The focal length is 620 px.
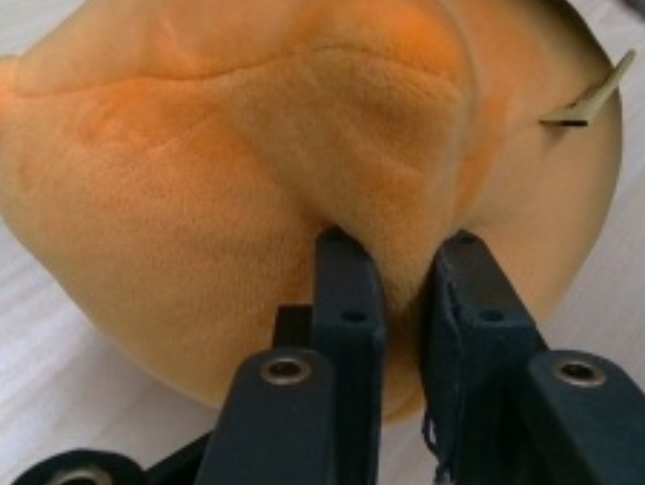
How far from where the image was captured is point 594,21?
13.45 inches

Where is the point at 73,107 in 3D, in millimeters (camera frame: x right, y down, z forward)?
(-41, -22, 103)

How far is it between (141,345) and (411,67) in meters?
0.07

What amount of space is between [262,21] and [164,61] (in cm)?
1.7

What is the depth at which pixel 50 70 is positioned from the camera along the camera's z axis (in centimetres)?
10.8

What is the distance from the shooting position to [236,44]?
0.305ft

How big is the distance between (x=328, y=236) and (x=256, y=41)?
31mm

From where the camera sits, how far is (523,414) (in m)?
0.07

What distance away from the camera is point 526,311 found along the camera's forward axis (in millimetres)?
78

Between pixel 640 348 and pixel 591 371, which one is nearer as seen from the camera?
pixel 591 371

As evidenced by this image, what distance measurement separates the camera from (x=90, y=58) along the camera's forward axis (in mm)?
103

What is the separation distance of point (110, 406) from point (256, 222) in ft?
0.32

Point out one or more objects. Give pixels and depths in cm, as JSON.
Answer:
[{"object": "orange plush toy", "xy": [308, 173], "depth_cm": 9.3}]

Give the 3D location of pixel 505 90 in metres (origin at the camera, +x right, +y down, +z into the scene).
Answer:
(0.028, -0.023, 0.095)

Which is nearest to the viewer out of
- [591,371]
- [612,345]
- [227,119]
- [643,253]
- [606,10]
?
[591,371]

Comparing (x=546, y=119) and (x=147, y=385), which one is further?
(x=147, y=385)

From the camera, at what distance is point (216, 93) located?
94mm

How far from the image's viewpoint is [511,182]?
10.0 centimetres
